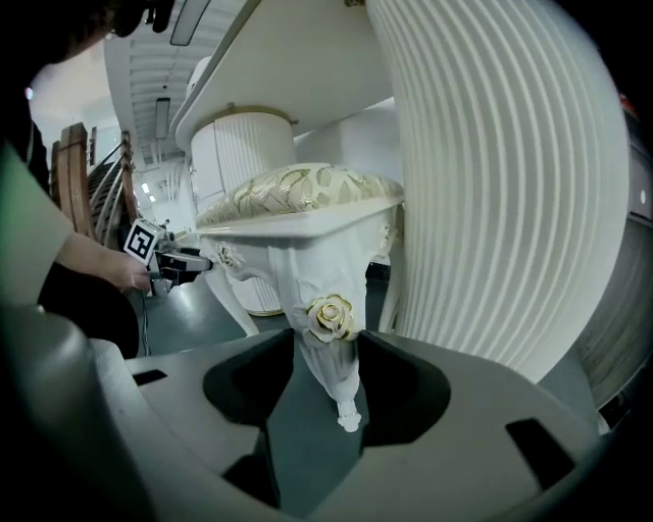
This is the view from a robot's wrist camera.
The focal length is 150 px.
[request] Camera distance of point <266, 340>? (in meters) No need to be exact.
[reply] 0.07 meters
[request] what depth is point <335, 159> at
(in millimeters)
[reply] 607 millimeters
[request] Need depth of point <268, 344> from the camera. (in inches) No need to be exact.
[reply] 3 inches
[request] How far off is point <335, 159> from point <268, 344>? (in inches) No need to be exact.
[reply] 28 inches
